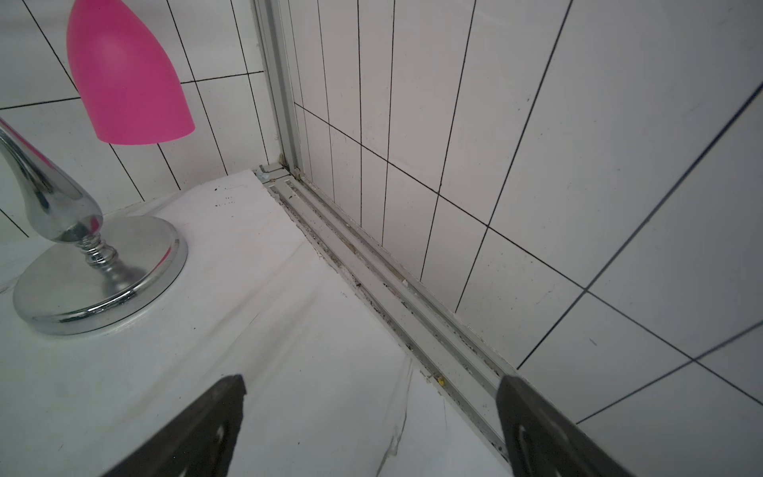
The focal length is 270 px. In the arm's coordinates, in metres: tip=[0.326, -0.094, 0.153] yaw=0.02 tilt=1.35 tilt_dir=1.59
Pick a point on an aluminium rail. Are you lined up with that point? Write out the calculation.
Aluminium rail: pixel (372, 265)
Spot straight below the gripper: below the picture
Offset right in the picture ~ -0.001 m
Offset up in the picture ~ 0.209 m
Picture right, in the arm's axes = (cos(yaw), sin(yaw)) = (cos(0.02), sin(0.02)) = (1.000, 0.020)
Picture up, in the arm's axes = (-sin(yaw), cos(yaw)) = (-0.020, 1.000)
Move = offset right * picture right + offset up * picture up = -0.001 * (1.000, 0.020) + 0.209 * (-0.020, 1.000) = (-0.005, 0.209) m
Goal = tip + move = (0.326, -0.094) + (-0.005, 0.209) = (0.321, 0.115) m
Distance to move = sqrt((-0.005)**2 + 0.209**2) = 0.209 m
Lined up (within 0.02 m)? 0.209 >= 0.02, so no
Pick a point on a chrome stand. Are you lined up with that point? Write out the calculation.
Chrome stand: pixel (94, 265)
Spot straight below the gripper: below the picture
Offset right in the picture ~ -0.297 m
Offset up in the picture ~ 0.158 m
Picture right, in the arm's axes = (cos(yaw), sin(yaw)) = (cos(0.02), sin(0.02)) = (1.000, 0.020)
Picture up, in the arm's axes = (-sin(yaw), cos(yaw)) = (-0.020, 1.000)
Move = offset right * picture right + offset up * picture up = -0.297 * (1.000, 0.020) + 0.158 * (-0.020, 1.000) = (-0.300, 0.152) m
Goal = tip + move = (0.326, -0.094) + (-0.300, 0.152) = (0.026, 0.058) m
Distance to move = sqrt((-0.300)**2 + 0.152**2) = 0.336 m
Lined up (within 0.02 m)? 0.336 >= 0.02, so no
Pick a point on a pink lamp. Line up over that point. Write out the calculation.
Pink lamp: pixel (124, 74)
Spot straight below the gripper: below the picture
Offset right in the picture ~ -0.218 m
Offset up in the picture ~ 0.219 m
Picture right, in the arm's axes = (cos(yaw), sin(yaw)) = (cos(0.02), sin(0.02)) = (1.000, 0.020)
Picture up, in the arm's axes = (-sin(yaw), cos(yaw)) = (-0.020, 1.000)
Move = offset right * picture right + offset up * picture up = -0.218 * (1.000, 0.020) + 0.219 * (-0.020, 1.000) = (-0.222, 0.215) m
Goal = tip + move = (0.326, -0.094) + (-0.222, 0.215) = (0.104, 0.121) m
Distance to move = sqrt((-0.222)**2 + 0.215**2) = 0.309 m
Lined up before the move (within 0.02 m)? 0.309 >= 0.02, so no
